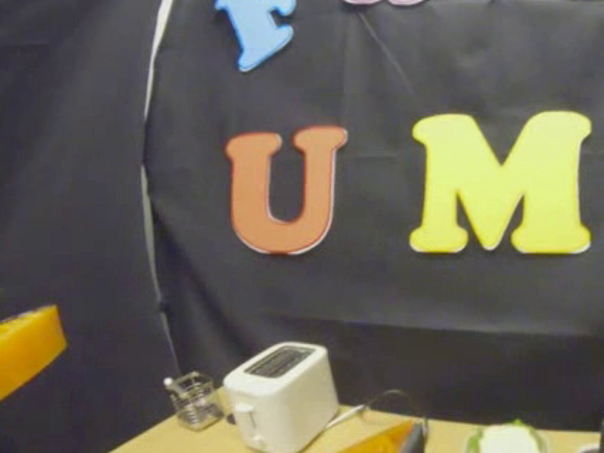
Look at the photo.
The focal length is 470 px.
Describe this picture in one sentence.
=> A white toaster and a small wire basket sit on a wooden-looking tabletop in front of a black cloth backdrop decorated with large colourful letters, with orange gripper parts at the edges.
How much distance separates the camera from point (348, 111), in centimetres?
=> 94.0 cm
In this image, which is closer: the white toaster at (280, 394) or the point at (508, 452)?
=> the point at (508, 452)
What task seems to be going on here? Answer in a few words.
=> Unclear, perhaps a robot kitchen task
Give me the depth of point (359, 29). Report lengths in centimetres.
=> 95.0 cm
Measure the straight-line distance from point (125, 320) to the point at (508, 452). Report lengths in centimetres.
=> 84.6 cm
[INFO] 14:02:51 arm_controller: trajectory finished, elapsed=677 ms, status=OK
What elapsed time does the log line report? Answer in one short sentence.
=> The log line reports an elapsed time of 677 ms.
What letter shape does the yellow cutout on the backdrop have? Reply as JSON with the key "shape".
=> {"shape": "M"}
